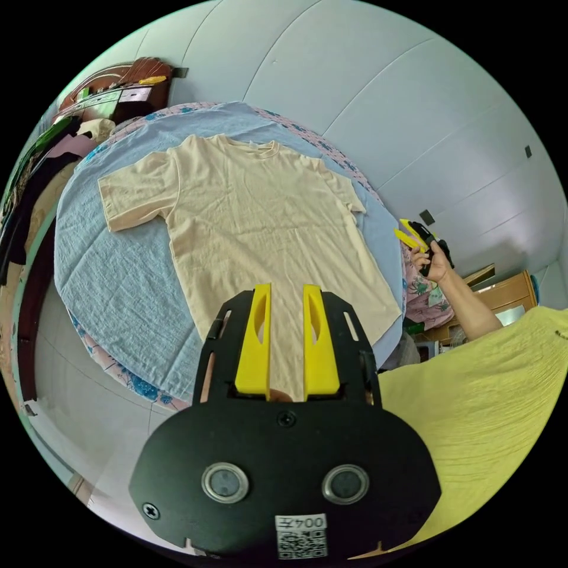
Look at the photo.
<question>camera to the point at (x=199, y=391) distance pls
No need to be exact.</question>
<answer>57mm.</answer>
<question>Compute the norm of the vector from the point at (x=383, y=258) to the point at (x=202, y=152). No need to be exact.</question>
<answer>752mm.</answer>
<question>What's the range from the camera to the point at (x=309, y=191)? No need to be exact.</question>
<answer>519mm.</answer>
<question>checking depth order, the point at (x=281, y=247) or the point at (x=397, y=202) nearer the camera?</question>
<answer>The point at (x=281, y=247).</answer>
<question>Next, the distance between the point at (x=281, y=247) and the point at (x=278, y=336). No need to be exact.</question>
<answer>207mm.</answer>
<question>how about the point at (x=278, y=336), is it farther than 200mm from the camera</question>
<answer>Yes.</answer>
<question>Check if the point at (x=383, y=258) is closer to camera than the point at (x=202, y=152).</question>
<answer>No.</answer>
